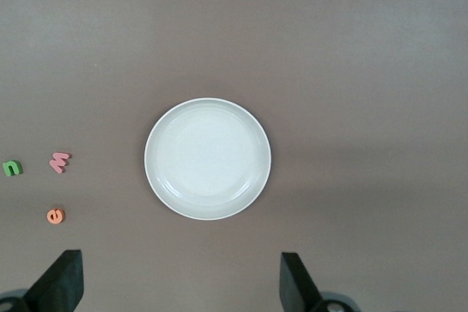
(1) From where this photo was taken, how far away is the beige plate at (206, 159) in mm? No need to be exact.
Solution: About 549 mm.
(2) does the gripper need to shift right to line up with the beige plate
Solution: Yes
